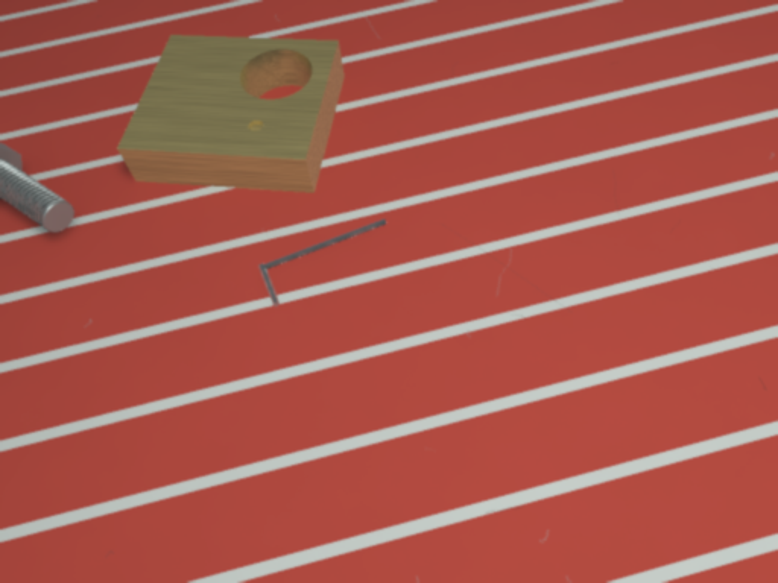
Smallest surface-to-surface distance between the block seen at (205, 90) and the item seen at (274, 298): 3.7 centimetres
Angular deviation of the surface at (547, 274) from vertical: 90 degrees
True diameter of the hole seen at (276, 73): 4.5 centimetres
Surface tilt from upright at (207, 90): 90 degrees
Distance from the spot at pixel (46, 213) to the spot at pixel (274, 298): 13.8 centimetres
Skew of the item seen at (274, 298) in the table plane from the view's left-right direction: 23 degrees
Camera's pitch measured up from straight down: 32 degrees
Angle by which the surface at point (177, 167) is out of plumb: 0 degrees
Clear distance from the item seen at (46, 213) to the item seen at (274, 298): 11.5 centimetres
